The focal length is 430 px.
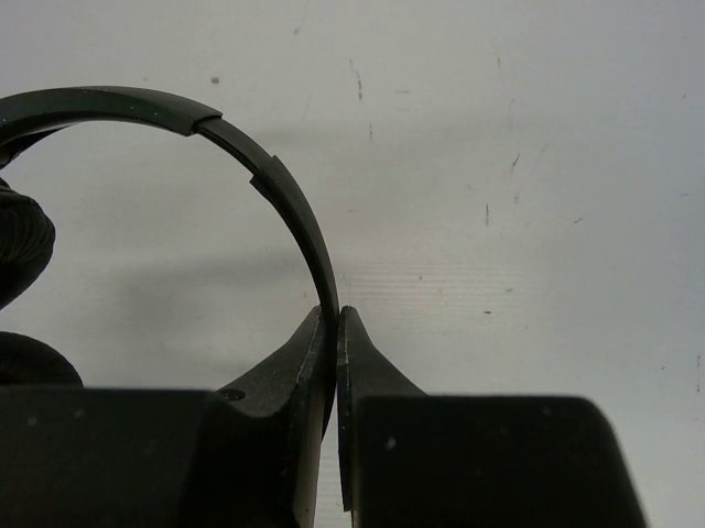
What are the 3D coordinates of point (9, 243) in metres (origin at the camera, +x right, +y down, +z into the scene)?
(-0.109, -0.009, 0.136)

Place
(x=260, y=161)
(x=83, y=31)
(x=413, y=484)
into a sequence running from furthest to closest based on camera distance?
1. (x=83, y=31)
2. (x=260, y=161)
3. (x=413, y=484)

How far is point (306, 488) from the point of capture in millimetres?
66

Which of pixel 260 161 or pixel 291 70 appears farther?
pixel 291 70

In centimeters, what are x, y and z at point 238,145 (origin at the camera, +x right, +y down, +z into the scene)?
(-2.9, -3.2, 11.0)

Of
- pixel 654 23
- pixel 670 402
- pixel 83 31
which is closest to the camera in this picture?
pixel 670 402

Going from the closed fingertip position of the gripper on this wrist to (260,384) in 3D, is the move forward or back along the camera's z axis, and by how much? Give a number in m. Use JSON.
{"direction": "back", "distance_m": 0.068}

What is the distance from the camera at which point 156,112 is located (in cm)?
10.4

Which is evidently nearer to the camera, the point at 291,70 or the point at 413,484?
the point at 413,484

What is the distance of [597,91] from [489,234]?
0.135 metres

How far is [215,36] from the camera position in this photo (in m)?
0.336

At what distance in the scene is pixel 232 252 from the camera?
1.026ft

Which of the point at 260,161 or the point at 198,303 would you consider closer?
the point at 260,161

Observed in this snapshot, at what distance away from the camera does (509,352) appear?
29.3 cm

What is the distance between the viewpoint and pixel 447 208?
0.308 meters

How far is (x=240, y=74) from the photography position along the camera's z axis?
331 millimetres

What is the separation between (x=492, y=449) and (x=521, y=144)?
1.044 feet

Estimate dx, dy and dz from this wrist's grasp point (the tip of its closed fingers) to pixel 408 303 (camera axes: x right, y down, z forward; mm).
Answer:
(45, 6, 152)

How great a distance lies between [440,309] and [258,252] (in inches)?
5.33

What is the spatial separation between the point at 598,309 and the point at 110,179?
1.203 feet

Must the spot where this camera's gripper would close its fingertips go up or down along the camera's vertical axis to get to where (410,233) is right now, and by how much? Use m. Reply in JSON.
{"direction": "up", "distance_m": 0.043}

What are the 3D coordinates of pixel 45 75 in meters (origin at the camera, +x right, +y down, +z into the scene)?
(-0.245, -0.156, 0.340)

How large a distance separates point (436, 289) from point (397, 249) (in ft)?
0.131

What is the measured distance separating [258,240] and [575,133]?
243 millimetres

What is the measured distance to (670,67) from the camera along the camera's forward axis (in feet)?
1.026

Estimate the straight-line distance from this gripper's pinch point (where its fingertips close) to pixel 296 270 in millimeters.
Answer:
163

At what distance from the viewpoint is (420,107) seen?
319mm
